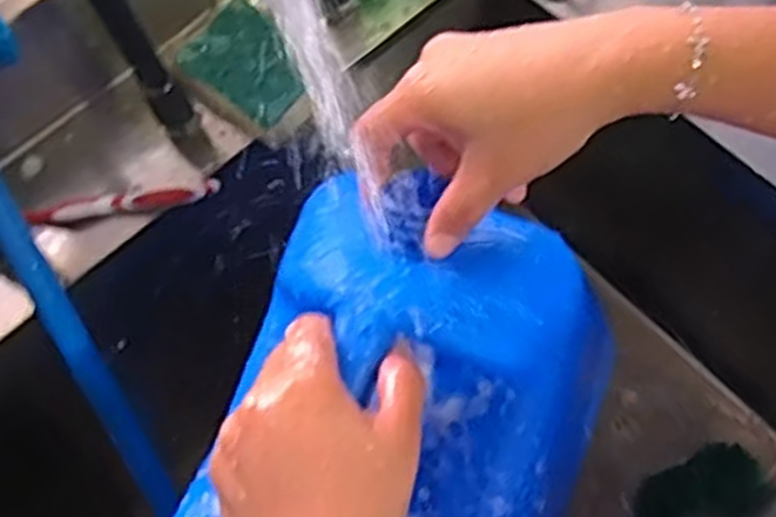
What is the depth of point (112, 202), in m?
0.596
